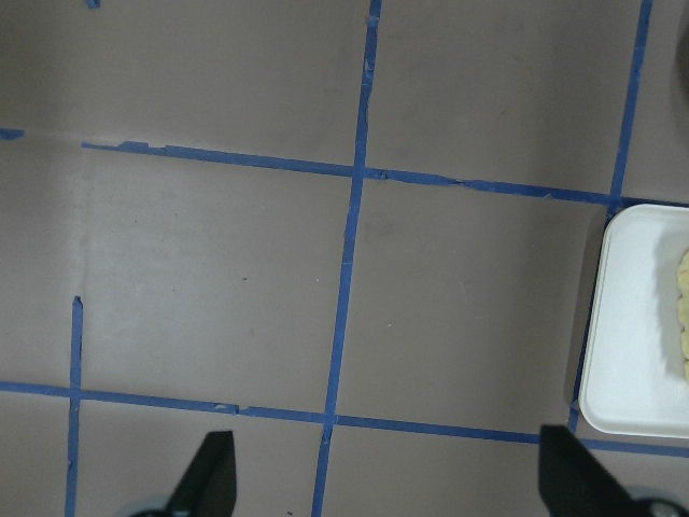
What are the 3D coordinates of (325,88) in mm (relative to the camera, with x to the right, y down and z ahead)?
(-19, -151, 446)

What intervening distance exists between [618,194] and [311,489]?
0.408 m

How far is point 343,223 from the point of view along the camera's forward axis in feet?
1.516

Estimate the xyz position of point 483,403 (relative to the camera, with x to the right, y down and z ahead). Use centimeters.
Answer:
(13.3, 14.1, 48.7)

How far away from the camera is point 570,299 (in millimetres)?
474

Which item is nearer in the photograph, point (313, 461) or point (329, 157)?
point (329, 157)

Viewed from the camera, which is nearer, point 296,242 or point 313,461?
point 296,242

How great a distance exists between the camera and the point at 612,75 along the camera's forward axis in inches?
17.57

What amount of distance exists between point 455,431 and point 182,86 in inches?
16.22

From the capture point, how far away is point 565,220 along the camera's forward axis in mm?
463

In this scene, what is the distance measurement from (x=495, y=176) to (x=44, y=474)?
20.63 inches

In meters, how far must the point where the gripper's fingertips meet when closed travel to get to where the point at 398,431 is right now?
0.351

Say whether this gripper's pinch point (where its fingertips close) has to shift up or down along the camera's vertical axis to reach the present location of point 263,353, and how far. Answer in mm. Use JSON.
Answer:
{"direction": "down", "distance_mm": 33}

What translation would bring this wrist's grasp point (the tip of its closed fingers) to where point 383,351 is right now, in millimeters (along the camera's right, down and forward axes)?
(24, 31, 319)

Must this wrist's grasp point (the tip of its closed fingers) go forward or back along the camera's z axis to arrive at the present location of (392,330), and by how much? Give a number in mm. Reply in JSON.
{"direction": "forward", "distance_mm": 316}

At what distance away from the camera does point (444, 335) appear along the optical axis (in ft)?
1.567

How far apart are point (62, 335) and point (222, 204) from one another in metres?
0.198

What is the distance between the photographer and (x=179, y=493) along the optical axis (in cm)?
11.2

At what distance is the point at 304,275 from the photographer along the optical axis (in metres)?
0.468

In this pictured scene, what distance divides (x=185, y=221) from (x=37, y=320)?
0.171 m

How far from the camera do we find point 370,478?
1.632 ft

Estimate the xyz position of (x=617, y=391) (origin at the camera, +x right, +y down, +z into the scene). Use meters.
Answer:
(0.263, 0.129, 0.485)

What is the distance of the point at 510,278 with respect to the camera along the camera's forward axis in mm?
470

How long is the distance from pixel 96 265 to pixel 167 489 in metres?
0.232
